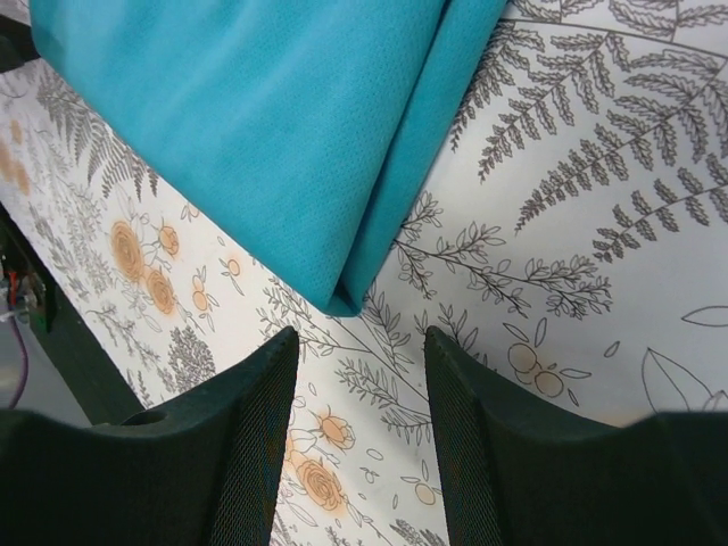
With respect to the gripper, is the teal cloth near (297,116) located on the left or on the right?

left

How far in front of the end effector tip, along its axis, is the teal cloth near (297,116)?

1.9 in

